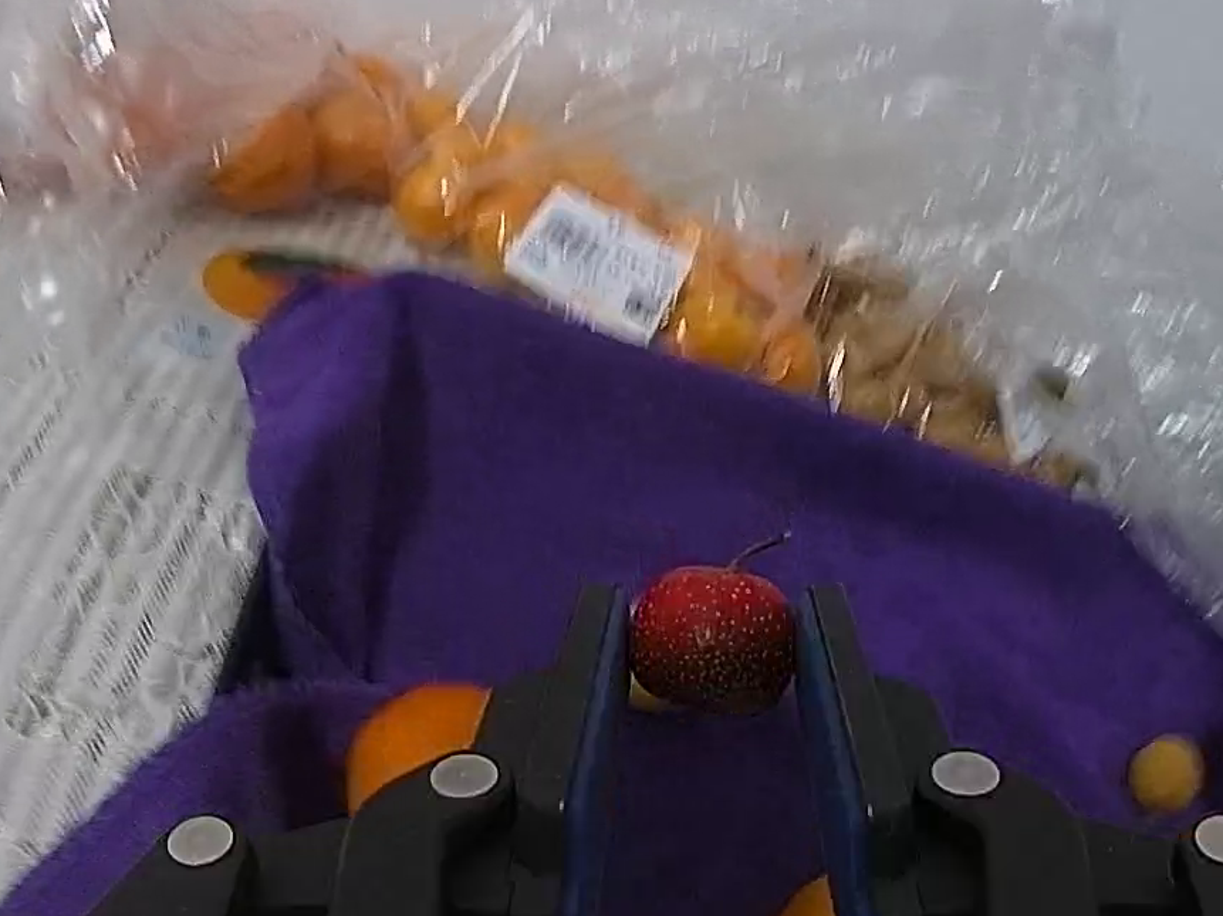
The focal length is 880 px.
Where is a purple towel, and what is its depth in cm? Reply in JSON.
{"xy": [497, 482], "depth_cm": 22.4}
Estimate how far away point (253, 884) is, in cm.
6.4
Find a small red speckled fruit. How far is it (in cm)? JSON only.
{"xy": [713, 634], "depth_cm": 11.3}
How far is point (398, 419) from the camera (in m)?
0.202
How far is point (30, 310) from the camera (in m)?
0.182
